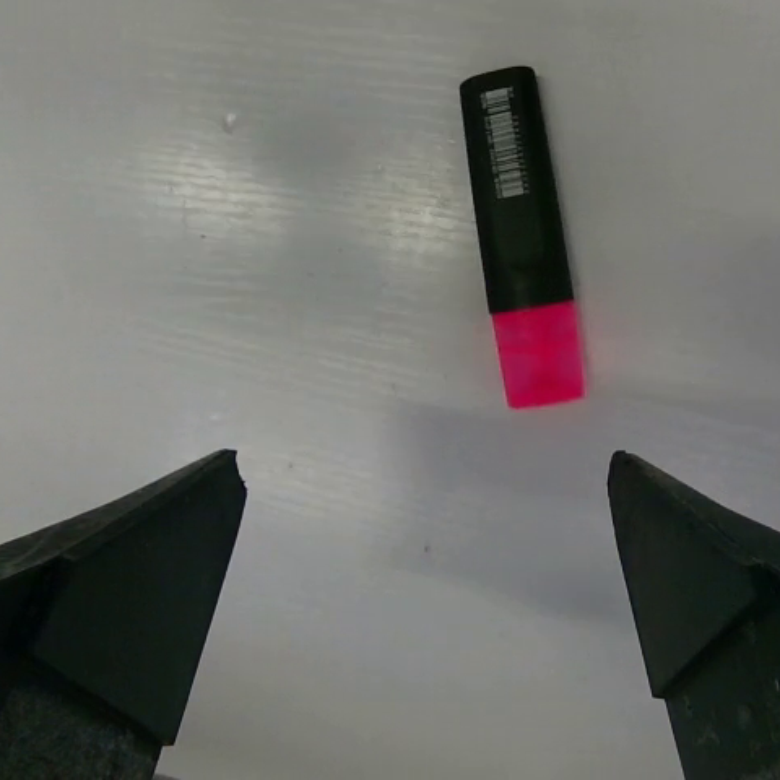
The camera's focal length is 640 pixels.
[request] Can you estimate how wide the pink-capped highlighter actually is, in inches? Tell me briefly.
[reply] The estimated width of the pink-capped highlighter is 1.0 inches.
[request] How long is the pink-capped highlighter physically, in inches? Tell me briefly.
[reply] The longest side of the pink-capped highlighter is approximately 4.1 inches.
[request] What's the distance to the pink-capped highlighter from the camera position, in inches? Tell me briefly.
[reply] Seen from the camera, the pink-capped highlighter lies at a depth of 7.7 inches.
